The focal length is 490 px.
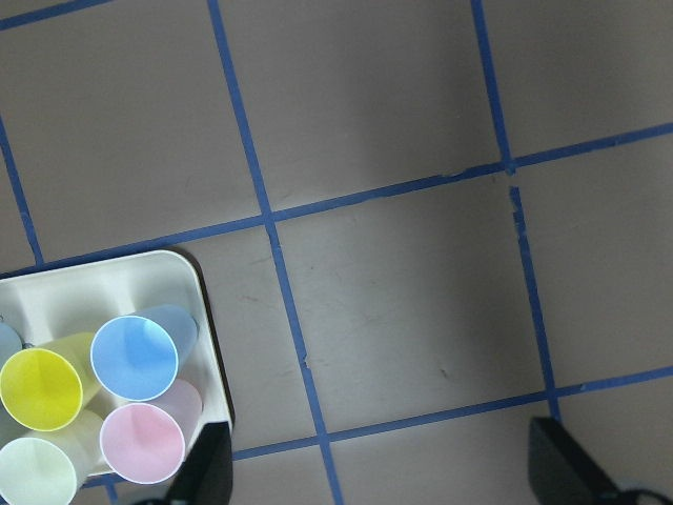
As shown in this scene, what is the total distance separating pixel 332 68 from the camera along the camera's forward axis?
1.514 ft

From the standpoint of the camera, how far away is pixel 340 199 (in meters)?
0.48

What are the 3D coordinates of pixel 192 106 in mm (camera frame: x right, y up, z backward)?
(-141, 142, -470)

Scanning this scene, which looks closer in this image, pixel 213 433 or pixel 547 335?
pixel 213 433

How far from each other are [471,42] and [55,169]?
421 millimetres

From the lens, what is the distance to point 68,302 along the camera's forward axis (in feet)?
1.63

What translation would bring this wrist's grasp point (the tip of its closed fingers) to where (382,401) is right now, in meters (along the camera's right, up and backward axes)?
(0.032, -0.094, -0.344)

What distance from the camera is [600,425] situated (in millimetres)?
500

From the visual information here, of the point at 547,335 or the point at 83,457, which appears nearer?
the point at 83,457

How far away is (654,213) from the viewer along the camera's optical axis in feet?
1.54

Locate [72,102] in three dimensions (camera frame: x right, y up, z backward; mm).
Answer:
(-260, 148, -473)

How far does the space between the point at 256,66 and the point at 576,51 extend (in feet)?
0.98

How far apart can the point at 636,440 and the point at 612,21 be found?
414mm

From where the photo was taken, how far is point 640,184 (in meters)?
0.47

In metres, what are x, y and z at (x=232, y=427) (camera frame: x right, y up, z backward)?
(-0.112, -0.182, -0.513)

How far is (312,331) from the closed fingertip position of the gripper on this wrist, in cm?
34.0

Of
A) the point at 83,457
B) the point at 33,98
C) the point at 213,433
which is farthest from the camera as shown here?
the point at 33,98

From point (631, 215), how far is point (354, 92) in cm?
29.2

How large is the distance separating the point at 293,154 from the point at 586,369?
364 millimetres

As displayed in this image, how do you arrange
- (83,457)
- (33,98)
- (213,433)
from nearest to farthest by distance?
1. (213,433)
2. (83,457)
3. (33,98)

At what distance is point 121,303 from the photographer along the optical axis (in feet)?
1.62

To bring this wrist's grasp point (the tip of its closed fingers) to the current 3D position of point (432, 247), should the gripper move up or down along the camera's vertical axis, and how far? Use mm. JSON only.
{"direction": "up", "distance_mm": 64}

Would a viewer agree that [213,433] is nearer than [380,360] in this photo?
Yes

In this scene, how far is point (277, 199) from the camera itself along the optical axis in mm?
480

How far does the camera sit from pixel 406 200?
47.6 centimetres

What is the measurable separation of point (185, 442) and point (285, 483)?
0.470ft

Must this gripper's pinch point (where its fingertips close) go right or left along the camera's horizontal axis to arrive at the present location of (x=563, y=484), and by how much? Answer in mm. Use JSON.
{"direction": "right", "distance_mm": 44}
